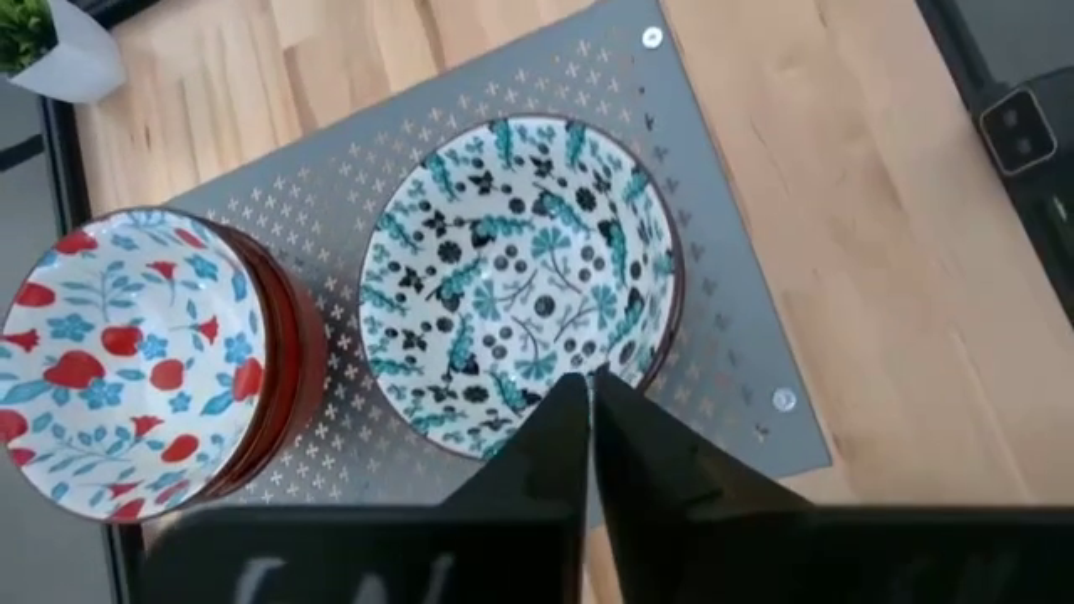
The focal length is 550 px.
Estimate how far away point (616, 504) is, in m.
0.087
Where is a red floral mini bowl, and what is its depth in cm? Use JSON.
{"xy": [128, 363], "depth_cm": 24.7}
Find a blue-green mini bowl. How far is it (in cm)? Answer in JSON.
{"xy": [522, 275], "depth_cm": 23.0}
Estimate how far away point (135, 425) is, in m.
0.239
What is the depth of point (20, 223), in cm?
54.4
